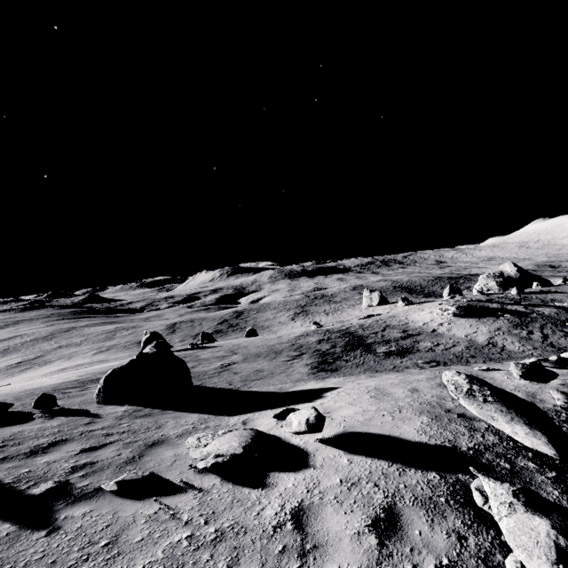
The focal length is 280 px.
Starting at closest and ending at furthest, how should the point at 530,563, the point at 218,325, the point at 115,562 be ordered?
the point at 530,563 < the point at 115,562 < the point at 218,325

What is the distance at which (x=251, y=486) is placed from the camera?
4441 millimetres

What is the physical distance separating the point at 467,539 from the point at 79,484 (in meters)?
5.46

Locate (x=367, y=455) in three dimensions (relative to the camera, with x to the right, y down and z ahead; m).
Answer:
(1.44, 2.95, 4.87)

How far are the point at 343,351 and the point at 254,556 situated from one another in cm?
1801

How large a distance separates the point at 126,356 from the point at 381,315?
40.9 m

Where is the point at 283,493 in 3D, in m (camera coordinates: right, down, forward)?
(-0.01, 3.05, 4.13)

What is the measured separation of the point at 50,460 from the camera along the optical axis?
5391mm

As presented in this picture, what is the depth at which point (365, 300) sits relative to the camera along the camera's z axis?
7069cm

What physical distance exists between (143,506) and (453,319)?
30438 mm

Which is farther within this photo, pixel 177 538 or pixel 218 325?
pixel 218 325

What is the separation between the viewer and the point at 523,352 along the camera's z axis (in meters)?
19.2

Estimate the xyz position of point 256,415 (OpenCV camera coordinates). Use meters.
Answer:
(-0.78, 3.66, 7.88)

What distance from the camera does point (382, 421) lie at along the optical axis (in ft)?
20.6

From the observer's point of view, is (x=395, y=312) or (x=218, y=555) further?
(x=395, y=312)

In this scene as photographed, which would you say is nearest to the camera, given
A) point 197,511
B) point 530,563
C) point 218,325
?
point 530,563

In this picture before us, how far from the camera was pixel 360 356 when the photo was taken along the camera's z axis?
59.9 feet

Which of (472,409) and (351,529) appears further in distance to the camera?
(472,409)

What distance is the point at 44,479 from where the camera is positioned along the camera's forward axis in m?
4.69

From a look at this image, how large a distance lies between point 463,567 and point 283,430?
4.23 m

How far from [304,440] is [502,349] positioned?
20.9 meters

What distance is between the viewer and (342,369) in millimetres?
14914

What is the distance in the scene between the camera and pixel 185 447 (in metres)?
5.99
